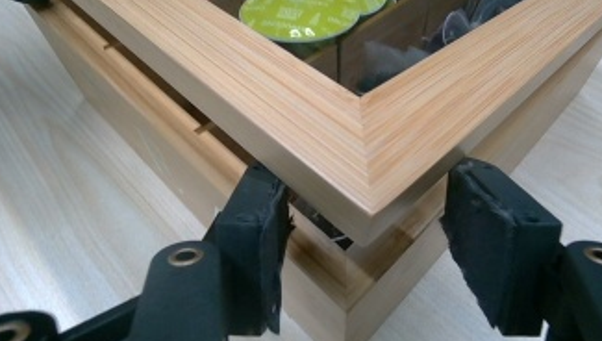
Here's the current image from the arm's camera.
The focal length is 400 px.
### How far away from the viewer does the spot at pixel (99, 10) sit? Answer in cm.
13.4

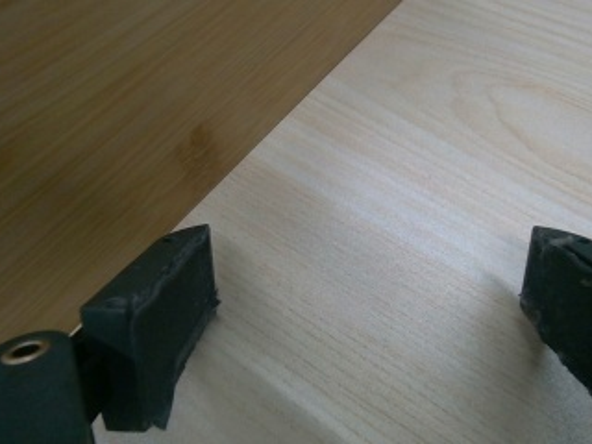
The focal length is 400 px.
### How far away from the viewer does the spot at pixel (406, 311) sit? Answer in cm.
10.0

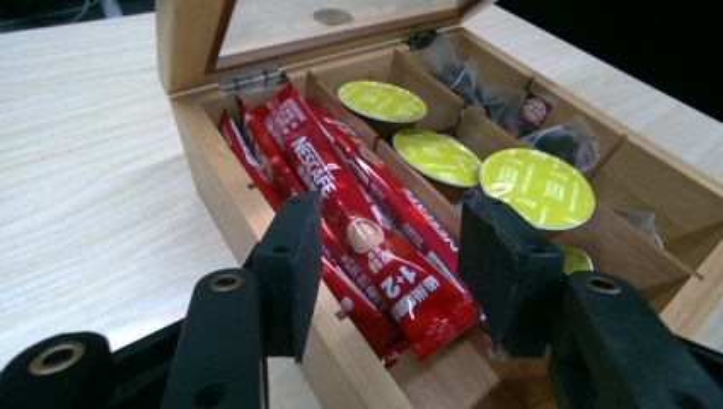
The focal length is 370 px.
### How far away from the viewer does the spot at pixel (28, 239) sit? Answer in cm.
21.4

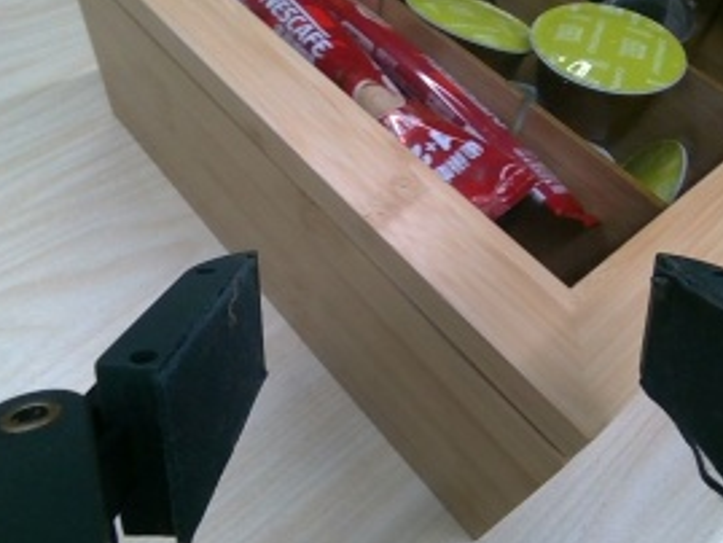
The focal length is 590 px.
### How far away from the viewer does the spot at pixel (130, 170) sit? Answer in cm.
24.8

